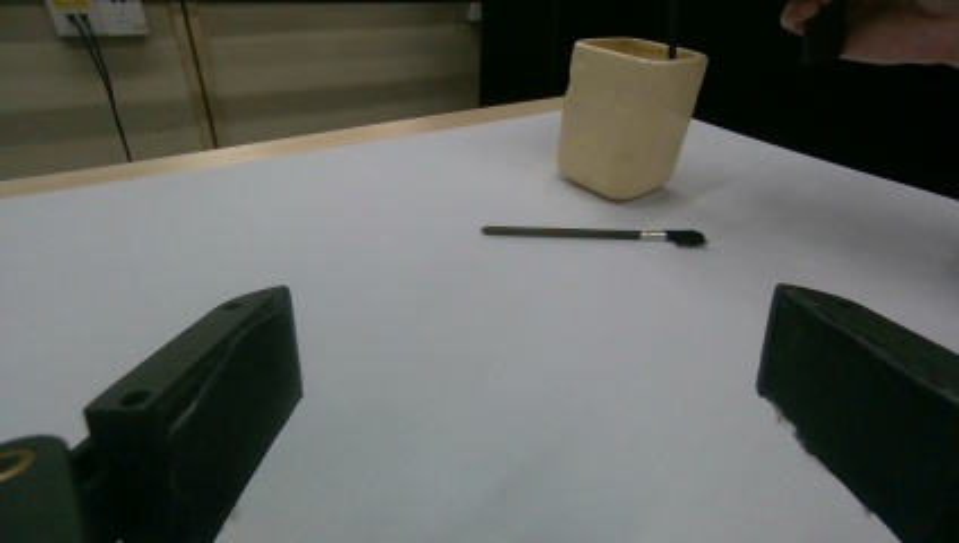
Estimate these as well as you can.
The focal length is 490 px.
Input: the cup at <634, 87>, width
Measure in mm. Roughly is fine. Return JSON.
Output: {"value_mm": 97}
